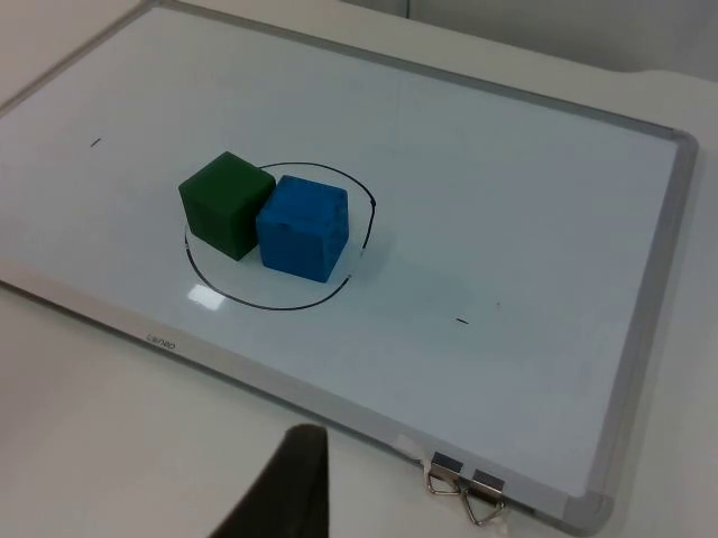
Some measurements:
### Can you measure the spot at pixel (313, 354) to the spot at pixel (503, 148)? Answer in cm. Number only.
26.5

### Please report the distance between the lens and the spot at pixel (503, 148). Answer in cm. Number only.
59.0

### Given the spot at pixel (490, 381) and the spot at pixel (706, 233), return the one farther from the camera.
spot at pixel (706, 233)

### Please identify which of the spot at pixel (646, 483) and the spot at pixel (572, 49) is nearest the camera.
spot at pixel (646, 483)

### How far away does the spot at pixel (80, 391) sit from the point where this was shot? Answer in cm. Number only.
43.9

